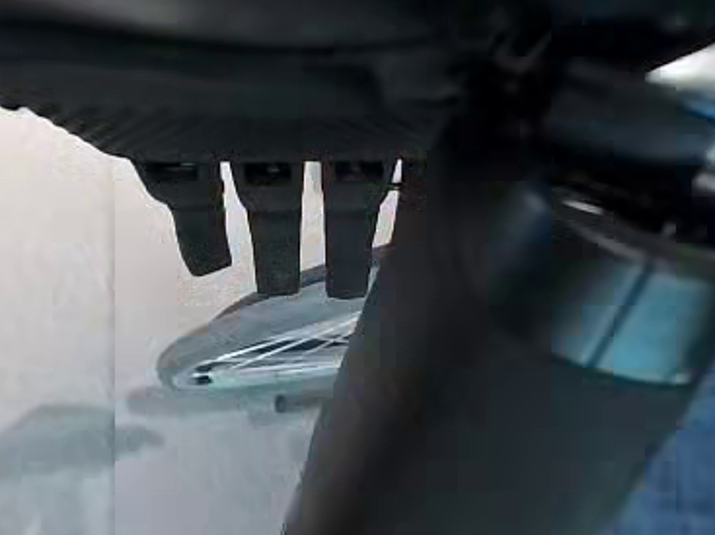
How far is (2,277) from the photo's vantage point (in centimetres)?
59.2

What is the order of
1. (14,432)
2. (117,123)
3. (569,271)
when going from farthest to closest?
(14,432)
(117,123)
(569,271)

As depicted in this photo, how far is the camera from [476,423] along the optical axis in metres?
0.057

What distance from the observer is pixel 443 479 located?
61 millimetres

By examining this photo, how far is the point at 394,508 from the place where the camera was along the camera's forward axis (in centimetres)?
6.6

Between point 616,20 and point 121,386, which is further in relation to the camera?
point 121,386

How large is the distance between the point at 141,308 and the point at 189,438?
0.513 ft

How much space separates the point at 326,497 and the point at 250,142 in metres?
0.046

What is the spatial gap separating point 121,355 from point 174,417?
0.087 m

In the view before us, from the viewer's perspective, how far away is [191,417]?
2.058ft

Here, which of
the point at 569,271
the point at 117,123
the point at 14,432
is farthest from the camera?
the point at 14,432

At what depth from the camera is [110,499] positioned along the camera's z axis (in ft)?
1.806

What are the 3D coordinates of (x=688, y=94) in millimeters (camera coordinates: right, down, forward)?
(29, -15, 57)

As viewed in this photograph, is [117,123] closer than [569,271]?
No

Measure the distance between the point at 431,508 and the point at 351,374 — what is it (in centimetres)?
2.0

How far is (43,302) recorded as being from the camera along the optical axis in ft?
1.972

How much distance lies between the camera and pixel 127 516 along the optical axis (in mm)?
551

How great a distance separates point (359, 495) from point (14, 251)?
25.52 inches

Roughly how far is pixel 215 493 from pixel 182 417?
0.295 feet

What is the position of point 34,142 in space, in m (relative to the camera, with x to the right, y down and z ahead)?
(-0.361, -0.137, 0.675)

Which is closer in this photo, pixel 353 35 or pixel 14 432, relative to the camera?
pixel 353 35

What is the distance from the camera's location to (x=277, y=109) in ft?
0.222

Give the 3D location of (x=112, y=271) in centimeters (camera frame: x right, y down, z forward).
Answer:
(-27.3, 0.4, 65.4)
